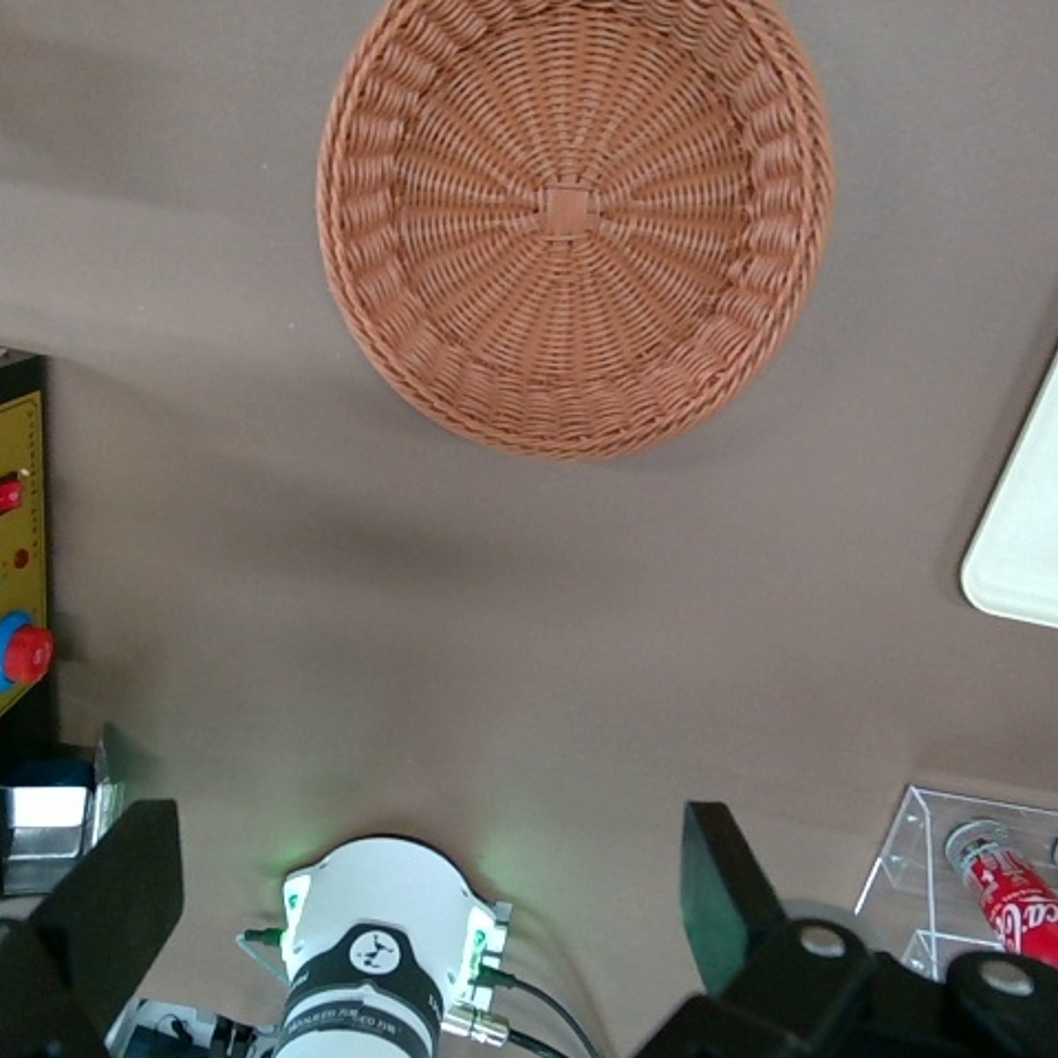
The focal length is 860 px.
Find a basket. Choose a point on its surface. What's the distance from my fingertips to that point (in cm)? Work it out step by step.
Where the fingertips would meet: pixel (438, 814), depth ≈ 16.3 cm
Basket: pixel (576, 192), depth ≈ 52.8 cm
Ahead = object depth − fingertip depth = 52.8 − 16.3 = 36.5 cm
Right of the fingertips ≈ 5.8 cm
Down from the fingertips ≈ -26.8 cm
Total distance = √(ahead² + right² + down²) = √(36.5² + 5.8² + (-26.8)²) = 45.7 cm
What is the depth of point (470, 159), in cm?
52.5
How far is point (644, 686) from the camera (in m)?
0.670
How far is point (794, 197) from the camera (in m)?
0.487
